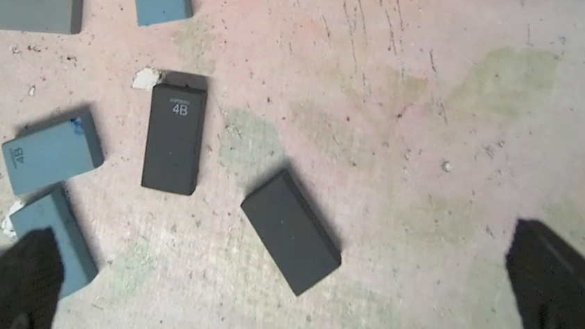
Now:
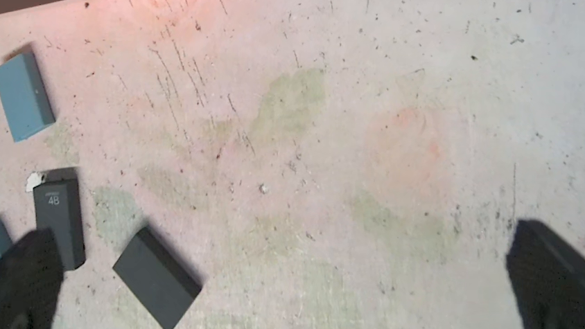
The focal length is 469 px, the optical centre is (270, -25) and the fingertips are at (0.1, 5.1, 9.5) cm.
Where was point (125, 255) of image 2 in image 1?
[258, 195]
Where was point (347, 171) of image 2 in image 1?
[555, 175]
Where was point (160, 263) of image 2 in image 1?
[304, 215]
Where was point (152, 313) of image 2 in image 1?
[281, 267]
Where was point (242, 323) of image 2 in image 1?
[380, 303]
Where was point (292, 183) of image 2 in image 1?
[484, 169]
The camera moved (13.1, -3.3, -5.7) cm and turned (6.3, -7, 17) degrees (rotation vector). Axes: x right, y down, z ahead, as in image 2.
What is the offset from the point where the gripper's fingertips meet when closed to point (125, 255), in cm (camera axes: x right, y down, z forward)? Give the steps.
Match in image 1: (258, 195)
Lens distortion: small
Without the rotation = (258, 195) rotated by (-6.3, 7, -17) degrees = (394, 249)
Disparity in x = 394 - 125 = 269 px
Pixels from centre = 394 - 270 = 124 px
Depth = (focal length × move right - pixels from centre × move ahead) / disparity = (469 × 13.1 - 124 × (-5.7)) / 269 = (6143.9 - (-706.8)) / 269 = 6850.7 / 269 = 25.5 cm
Right of the camera ≈ -8.0 cm
Down from the camera ≈ 14.3 cm
Offset = (right, down, depth) - fingertips = (-8.0, 14.3, 25.5) - (0.1, 5.1, 9.5) = (-8.1, 9.2, 16.0) cm
Would closing now pinch that exact spot? no
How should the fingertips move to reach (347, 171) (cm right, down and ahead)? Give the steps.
Match in image 1: (555, 175)
Lens distortion: small
Without the rotation = (555, 175) rotated by (-6.3, 7, -17) degrees = (720, 144)
Disparity in x = 720 - 347 = 373 px
Pixels from centre = 720 - 270 = 450 px
Depth = (focal length × move right - pixels from centre × move ahead) / disparity = (469 × 13.1 - 450 × (-5.7)) / 373 = (6143.9 - (-2565)) / 373 = 8708.9 / 373 = 23.3 cm
Right of the camera ≈ 3.8 cm
Down from the camera ≈ 9.1 cm
Offset = (right, down, depth) - fingertips = (3.8, 9.1, 23.3) - (0.1, 5.1, 9.5) = (3.7, 4.0, 13.8) cm
Would closing now pinch that exact spot? no
